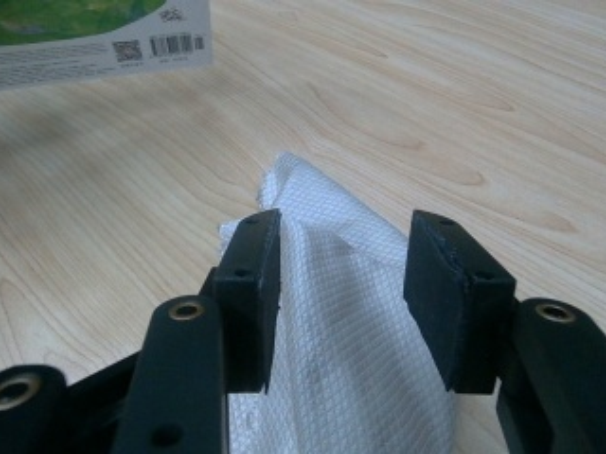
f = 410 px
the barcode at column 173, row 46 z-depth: 24 centimetres
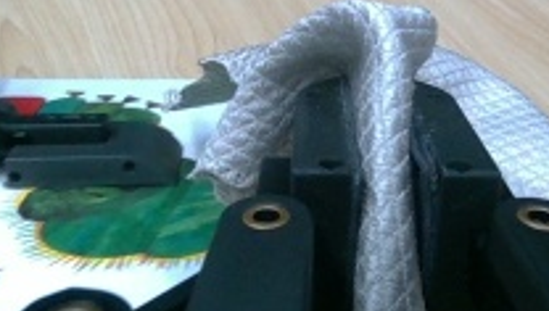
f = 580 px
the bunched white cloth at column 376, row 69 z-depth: 9 centimetres
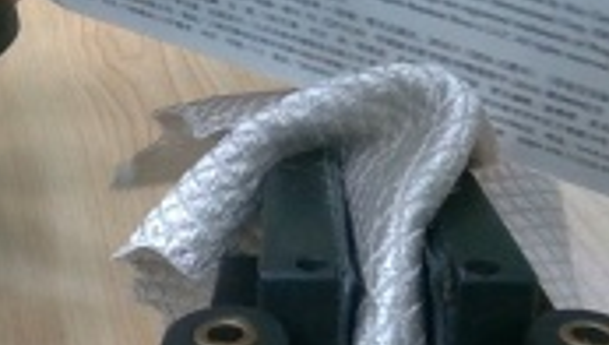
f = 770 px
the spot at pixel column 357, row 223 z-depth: 9 centimetres
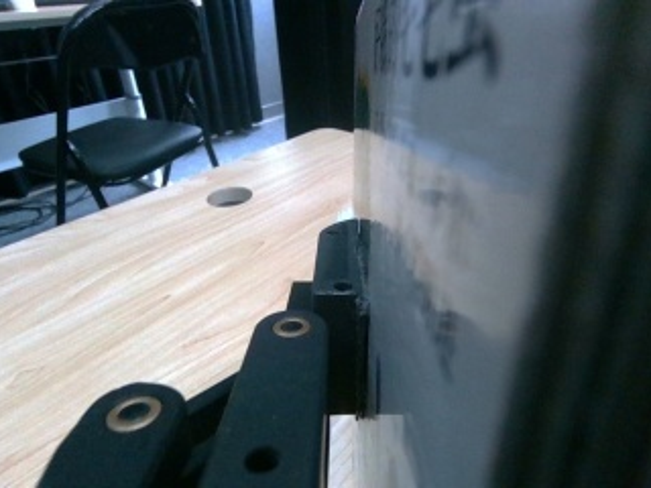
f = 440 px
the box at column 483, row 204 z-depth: 5 centimetres
